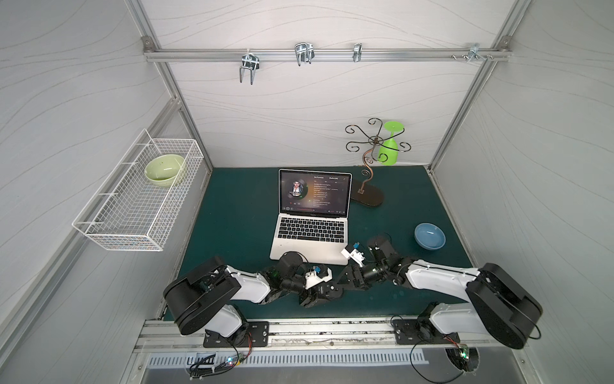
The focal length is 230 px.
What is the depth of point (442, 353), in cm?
72.6
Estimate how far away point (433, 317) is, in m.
0.636
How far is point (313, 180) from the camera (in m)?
0.977
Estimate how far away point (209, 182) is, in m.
1.192
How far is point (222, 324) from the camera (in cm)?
57.2
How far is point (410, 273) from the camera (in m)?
0.619
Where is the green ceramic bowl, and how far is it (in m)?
(162, 170), 0.748 m
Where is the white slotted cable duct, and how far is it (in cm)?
(323, 359), 71.6 cm
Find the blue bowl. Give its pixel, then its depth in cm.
(429, 236), 97.5 cm
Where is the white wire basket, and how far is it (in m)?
(158, 174), 0.757 m
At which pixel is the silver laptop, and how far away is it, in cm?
(314, 214), 103.4 cm
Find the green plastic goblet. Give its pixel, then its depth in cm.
(389, 149), 86.2 cm
